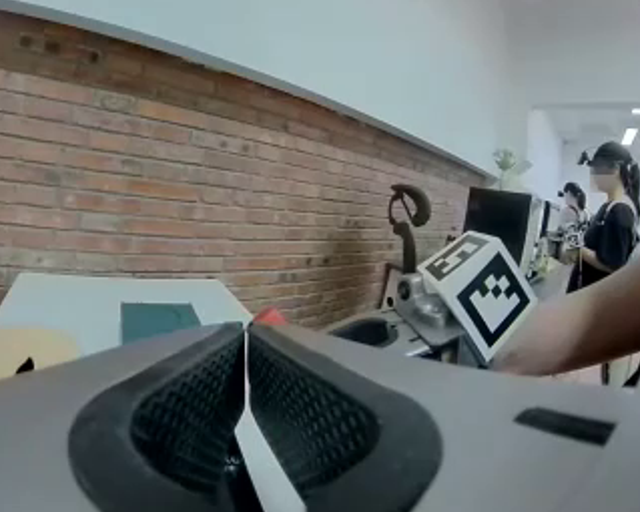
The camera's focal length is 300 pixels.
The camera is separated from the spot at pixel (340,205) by 1398 mm.
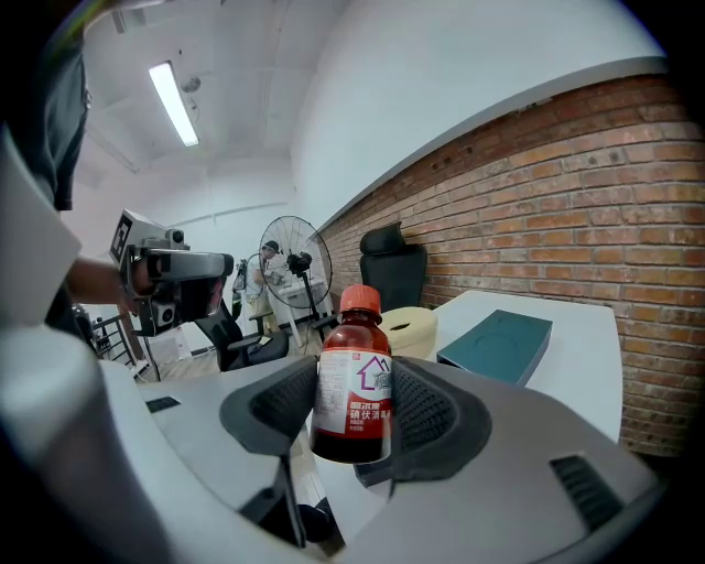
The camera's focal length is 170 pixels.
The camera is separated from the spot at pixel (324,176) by 1580 mm.
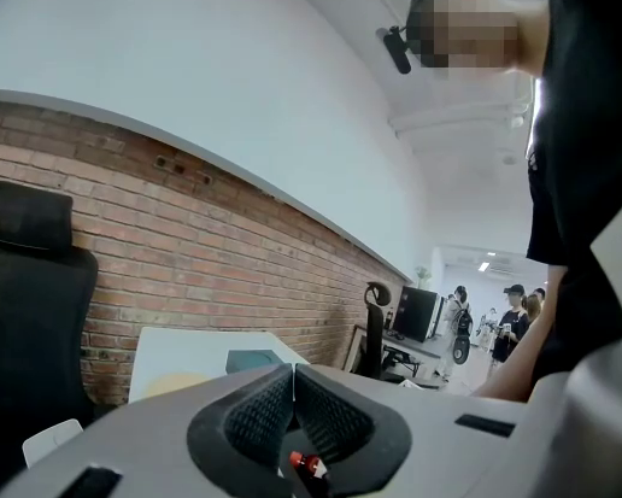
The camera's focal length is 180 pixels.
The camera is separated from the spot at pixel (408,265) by 2365 mm.
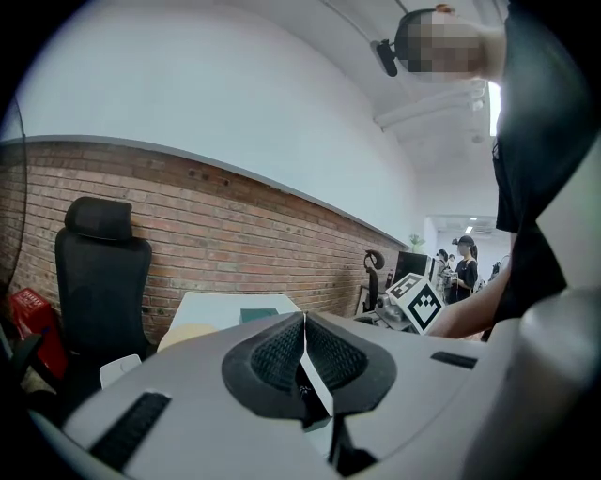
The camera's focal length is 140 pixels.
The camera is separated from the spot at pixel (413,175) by 2388 mm.
